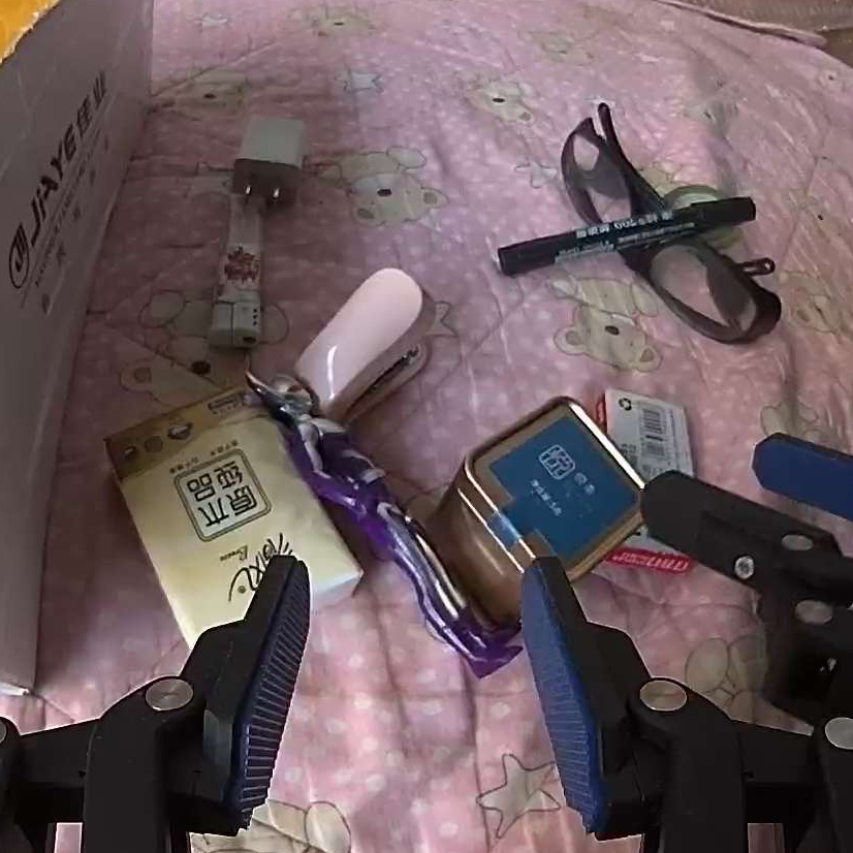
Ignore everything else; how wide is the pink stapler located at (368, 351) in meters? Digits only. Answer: 0.052
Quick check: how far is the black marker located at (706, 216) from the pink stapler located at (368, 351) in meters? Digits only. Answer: 0.185
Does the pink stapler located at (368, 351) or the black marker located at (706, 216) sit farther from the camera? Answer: black marker
